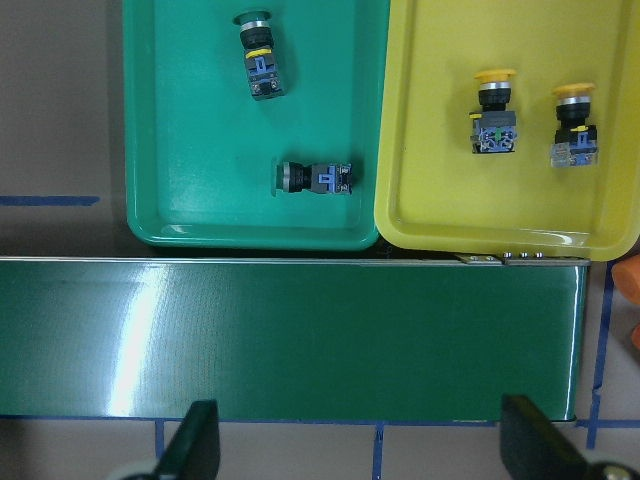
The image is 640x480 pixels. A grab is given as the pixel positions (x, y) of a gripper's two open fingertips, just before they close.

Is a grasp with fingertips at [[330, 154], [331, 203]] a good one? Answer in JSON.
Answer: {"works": true}

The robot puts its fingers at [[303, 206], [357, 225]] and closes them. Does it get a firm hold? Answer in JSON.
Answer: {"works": false, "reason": "misses"}

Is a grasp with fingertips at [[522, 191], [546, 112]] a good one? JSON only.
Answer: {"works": false, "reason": "finger_hits_object"}

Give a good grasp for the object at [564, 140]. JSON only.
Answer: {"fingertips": [[567, 81], [571, 171]]}

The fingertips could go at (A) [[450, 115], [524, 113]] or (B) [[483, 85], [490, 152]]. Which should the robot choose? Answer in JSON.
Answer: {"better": "A", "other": "too_narrow"}

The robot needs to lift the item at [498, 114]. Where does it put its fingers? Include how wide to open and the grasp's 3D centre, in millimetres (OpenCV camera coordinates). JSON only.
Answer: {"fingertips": [[456, 118], [517, 112]], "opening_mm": 61, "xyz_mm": [163, -123, 460]}

